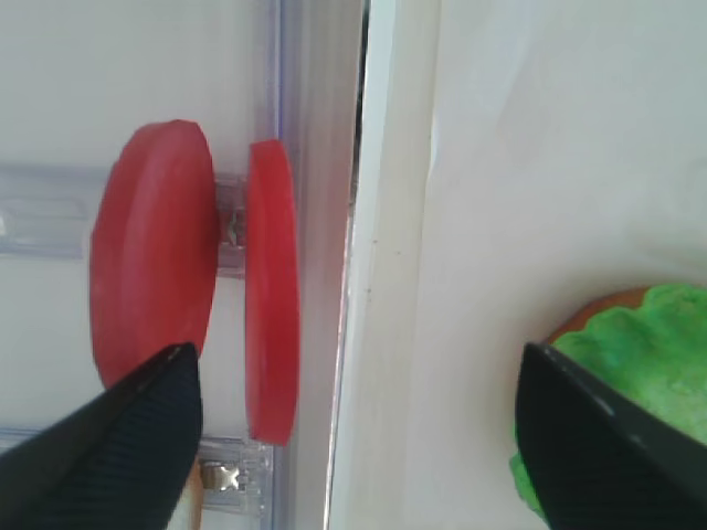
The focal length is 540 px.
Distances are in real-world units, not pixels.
- So how far is the spot at (565, 368) from the spot at (173, 243)?
- ~3.8 inches.
- is the spot at (349, 67) further away than 20 inches from cam
- No.
- Of the spot at (143, 51) and the spot at (173, 243), which is a longer way from the camera?
- The spot at (143, 51).
- what's the gap in depth from the spot at (578, 477) to the spot at (98, 118)
- ~3.7 inches.
- depth from camera for the spot at (537, 189)
- ~7.6 inches.
